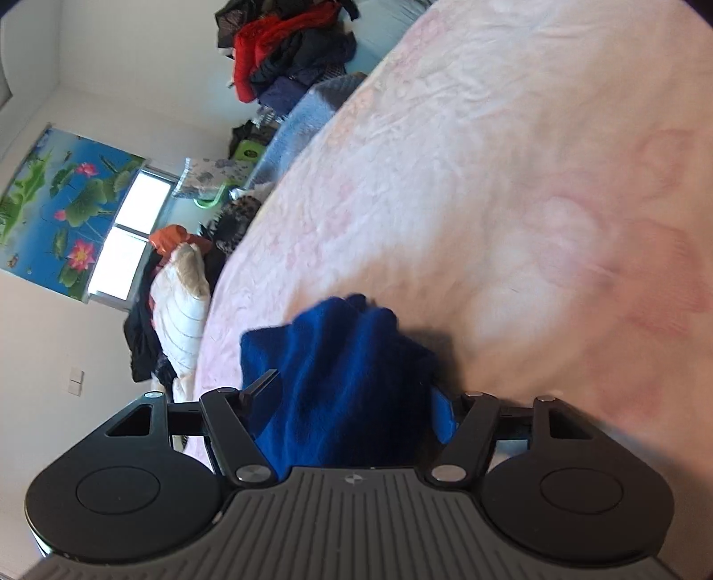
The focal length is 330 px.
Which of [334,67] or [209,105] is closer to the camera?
[334,67]

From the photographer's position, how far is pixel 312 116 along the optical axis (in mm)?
650

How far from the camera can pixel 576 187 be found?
0.347 ft

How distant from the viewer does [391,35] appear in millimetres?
1162

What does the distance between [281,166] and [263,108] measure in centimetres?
101.5

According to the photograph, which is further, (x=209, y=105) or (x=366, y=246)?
(x=209, y=105)

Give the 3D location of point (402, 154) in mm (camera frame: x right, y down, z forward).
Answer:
(37, -108, 231)

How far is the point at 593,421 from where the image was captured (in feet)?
0.27

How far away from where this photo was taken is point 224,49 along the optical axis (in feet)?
4.58

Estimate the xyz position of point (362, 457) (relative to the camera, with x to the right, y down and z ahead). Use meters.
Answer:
(0.003, 0.058, 0.112)

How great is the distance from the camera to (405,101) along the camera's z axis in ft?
0.82

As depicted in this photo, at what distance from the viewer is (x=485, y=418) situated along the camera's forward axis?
0.253ft

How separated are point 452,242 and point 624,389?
0.363 feet

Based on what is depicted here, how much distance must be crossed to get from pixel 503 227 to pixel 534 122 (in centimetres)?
5.9

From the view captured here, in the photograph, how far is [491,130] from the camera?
0.509ft

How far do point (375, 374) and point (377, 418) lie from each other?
0.02 meters

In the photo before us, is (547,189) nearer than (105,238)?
Yes

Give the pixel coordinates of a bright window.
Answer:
(129, 232)
